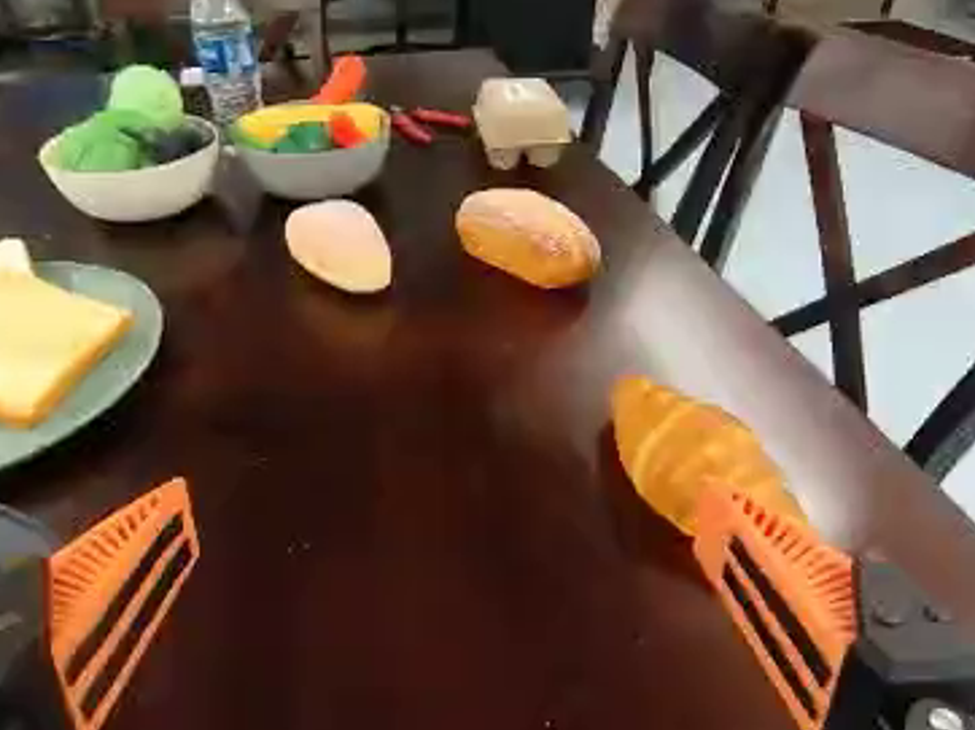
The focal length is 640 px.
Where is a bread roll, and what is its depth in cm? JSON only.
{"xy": [518, 233], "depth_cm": 51.9}
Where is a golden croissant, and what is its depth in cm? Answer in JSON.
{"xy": [674, 437], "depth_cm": 34.9}
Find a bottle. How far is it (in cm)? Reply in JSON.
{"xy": [224, 52], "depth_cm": 67.1}
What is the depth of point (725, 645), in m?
0.295
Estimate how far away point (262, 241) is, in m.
0.594
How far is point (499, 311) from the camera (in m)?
0.512
